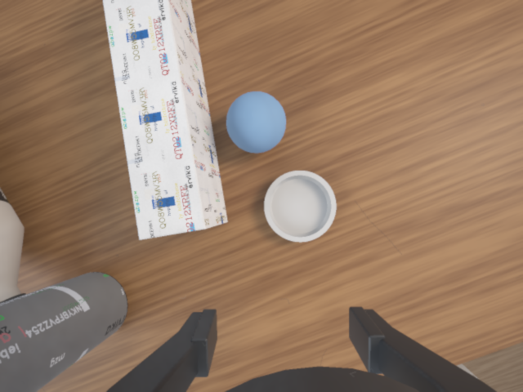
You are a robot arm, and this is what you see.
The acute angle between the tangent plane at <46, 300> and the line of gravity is 0°.
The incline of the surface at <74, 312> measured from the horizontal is 90°.
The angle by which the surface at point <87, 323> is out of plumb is 0°.
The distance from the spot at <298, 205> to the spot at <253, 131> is 68 millimeters.
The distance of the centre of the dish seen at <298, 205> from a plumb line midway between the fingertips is 53 millimeters.
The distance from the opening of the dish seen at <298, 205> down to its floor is 8 millimeters.
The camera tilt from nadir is 5°.
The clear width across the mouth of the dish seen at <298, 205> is 46 millimeters.
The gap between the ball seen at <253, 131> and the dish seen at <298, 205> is 21 millimeters.
